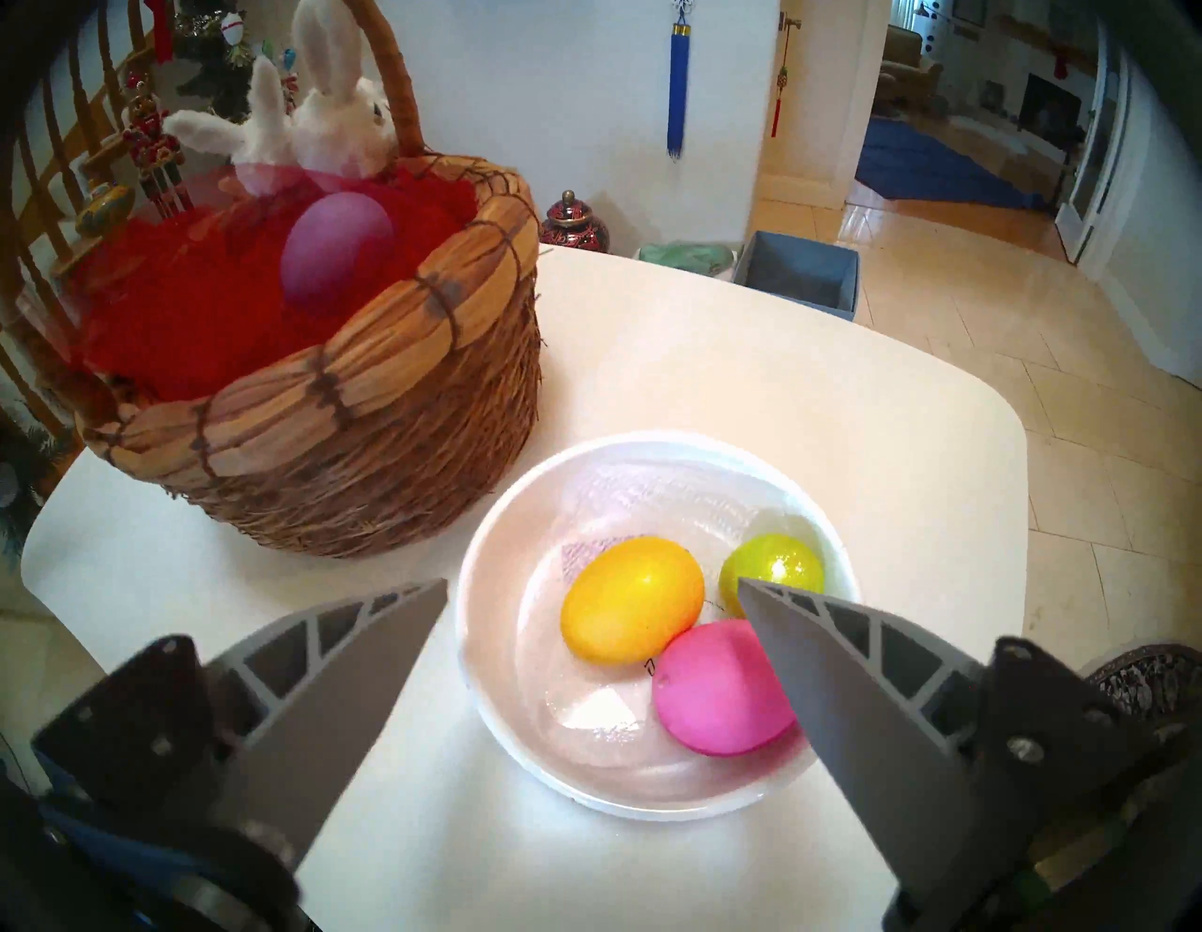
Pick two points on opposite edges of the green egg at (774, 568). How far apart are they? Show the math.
Actual size ≈ 3.7 cm
Opposite edges: (719, 586), (817, 555)
Size in the image = √((817 − 719)² + (586 − 555)²) = 103 px
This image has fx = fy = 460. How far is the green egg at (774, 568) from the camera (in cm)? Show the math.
Depth = focal length × actual size ÷ size in the image = 460 × 3.7 ÷ 103 = 16.5 cm
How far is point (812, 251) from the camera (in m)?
1.363
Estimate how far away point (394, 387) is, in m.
0.141
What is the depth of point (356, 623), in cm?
7.7
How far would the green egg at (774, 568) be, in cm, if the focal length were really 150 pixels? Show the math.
Depth = focal length × actual size ÷ size in the image = 150 × 3.7 ÷ 103 = 5.4 cm
